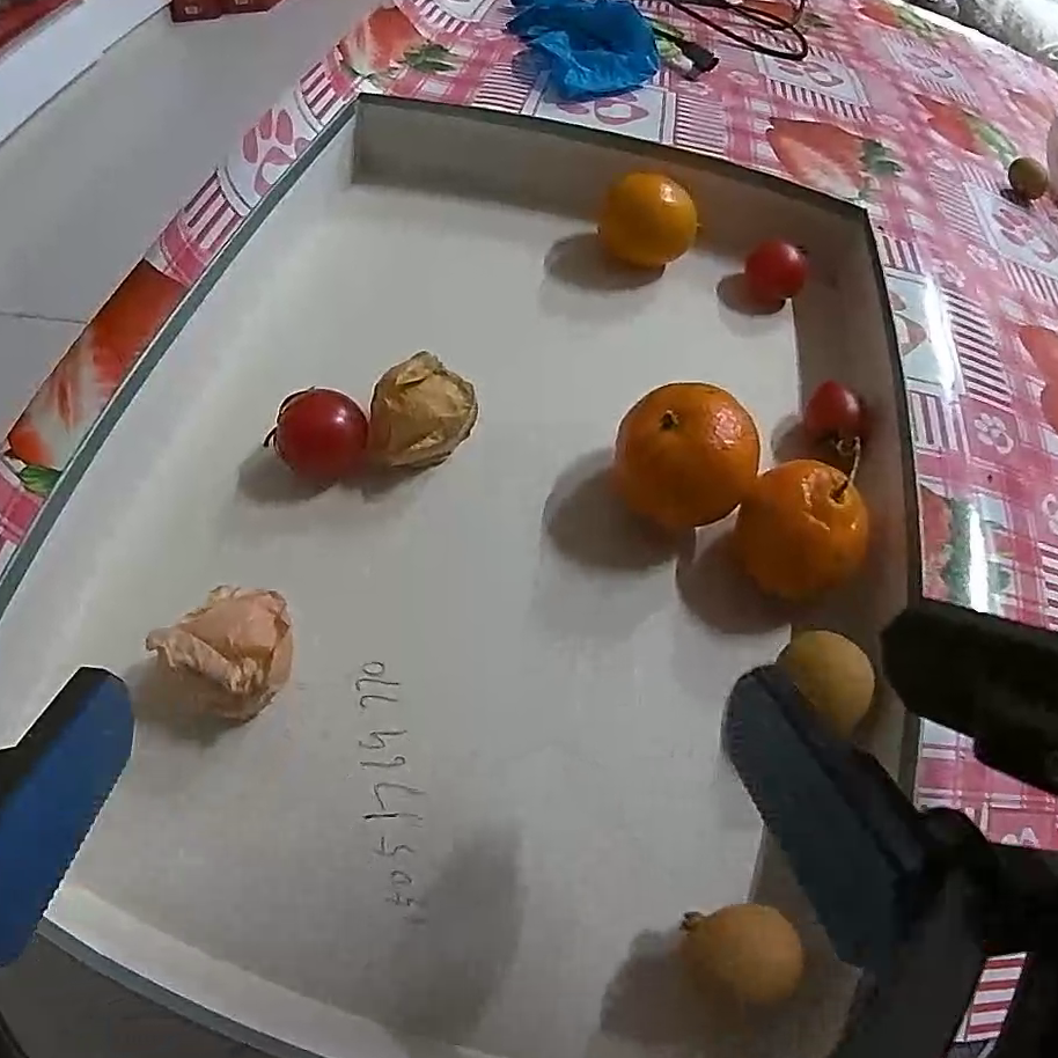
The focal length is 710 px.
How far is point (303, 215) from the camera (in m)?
0.25
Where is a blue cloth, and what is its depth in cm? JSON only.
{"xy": [596, 44], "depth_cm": 34.4}
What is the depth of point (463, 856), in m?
0.14
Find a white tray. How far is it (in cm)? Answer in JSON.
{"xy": [545, 661], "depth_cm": 16.7}
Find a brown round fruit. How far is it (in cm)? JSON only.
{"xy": [744, 954], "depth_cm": 11.1}
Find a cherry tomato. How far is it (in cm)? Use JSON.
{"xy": [320, 436], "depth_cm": 18.3}
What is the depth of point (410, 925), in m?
0.13
